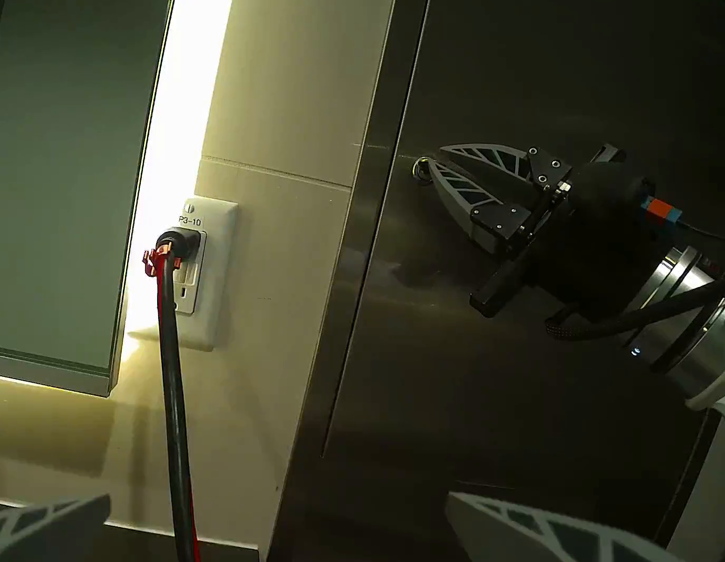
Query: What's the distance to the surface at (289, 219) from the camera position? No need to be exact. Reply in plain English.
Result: The camera is 0.42 metres from the surface at (289, 219).
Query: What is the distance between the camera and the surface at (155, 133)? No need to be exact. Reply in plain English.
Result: Roughly 0.39 metres.
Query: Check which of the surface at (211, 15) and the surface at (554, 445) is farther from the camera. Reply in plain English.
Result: I think the surface at (554, 445).
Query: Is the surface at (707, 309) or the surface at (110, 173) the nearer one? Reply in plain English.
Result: The surface at (707, 309) is closest.
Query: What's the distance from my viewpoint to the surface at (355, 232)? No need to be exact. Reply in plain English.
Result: Close to 0.43 metres.
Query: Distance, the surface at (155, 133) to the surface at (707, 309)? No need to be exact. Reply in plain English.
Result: Close to 0.39 metres.
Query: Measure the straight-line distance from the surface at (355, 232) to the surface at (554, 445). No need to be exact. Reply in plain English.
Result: Estimated: 0.28 metres.
